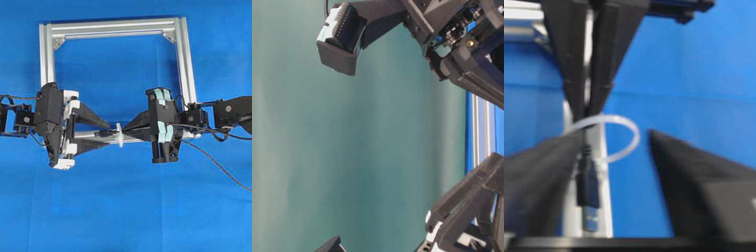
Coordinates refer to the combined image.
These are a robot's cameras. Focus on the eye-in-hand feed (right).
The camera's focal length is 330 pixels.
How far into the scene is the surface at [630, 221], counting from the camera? Approximately 23.5 centimetres
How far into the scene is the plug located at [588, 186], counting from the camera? Approximately 17.5 centimetres
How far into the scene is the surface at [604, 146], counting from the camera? Approximately 24.6 centimetres
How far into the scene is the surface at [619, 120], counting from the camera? Approximately 19.6 centimetres
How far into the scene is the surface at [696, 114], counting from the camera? Approximately 30.8 centimetres
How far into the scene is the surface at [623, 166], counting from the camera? Approximately 26.1 centimetres
